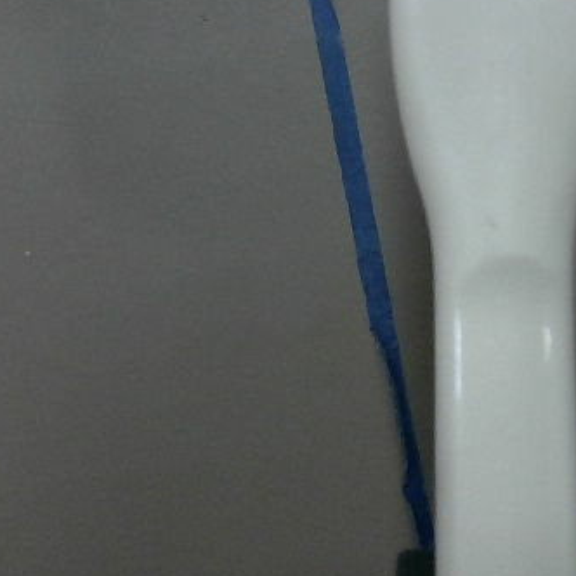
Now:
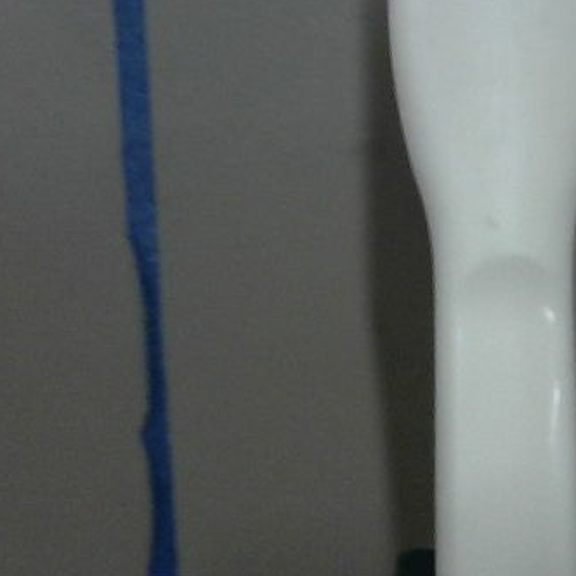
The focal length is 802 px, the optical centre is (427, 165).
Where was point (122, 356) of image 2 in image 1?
[378, 427]
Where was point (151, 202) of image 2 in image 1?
[386, 298]
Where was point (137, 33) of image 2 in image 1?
[358, 165]
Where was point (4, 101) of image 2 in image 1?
[258, 235]
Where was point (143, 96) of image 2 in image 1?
[368, 214]
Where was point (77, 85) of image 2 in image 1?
[315, 214]
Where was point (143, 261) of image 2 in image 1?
[385, 347]
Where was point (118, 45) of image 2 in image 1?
[344, 177]
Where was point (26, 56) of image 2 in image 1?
[272, 196]
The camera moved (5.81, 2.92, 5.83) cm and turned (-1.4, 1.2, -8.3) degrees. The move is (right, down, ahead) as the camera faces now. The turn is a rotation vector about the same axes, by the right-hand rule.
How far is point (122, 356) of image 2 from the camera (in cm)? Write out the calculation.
In image 1: (378, 427)
Lens distortion: small
Without the rotation = (378, 427) rotated by (1.4, -1.2, 8.3) degrees = (326, 395)
Disparity in x = 326 − 122 = 204 px
Pixels from centre = 326 − 427 = -101 px
Depth = (focal length × move right − pixels from centre × move ahead) ÷ disparity = (802 × 5.81 − (-101) × 5.83) ÷ 204 = (4659.62 − (-588.83)) ÷ 204 = 5248.45 ÷ 204 = 25.7 cm
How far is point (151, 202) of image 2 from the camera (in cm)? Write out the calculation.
In image 1: (386, 298)
Lens distortion: small
Without the rotation = (386, 298) rotated by (1.4, -1.2, 8.3) degrees = (352, 270)
Disparity in x = 352 − 151 = 201 px
Pixels from centre = 352 − 427 = -75 px
Depth = (focal length × move right − pixels from centre × move ahead) ÷ disparity = (802 × 5.81 − (-75) × 5.83) ÷ 201 = (4659.62 − (-437.25)) ÷ 201 = 5096.87 ÷ 201 = 25.4 cm
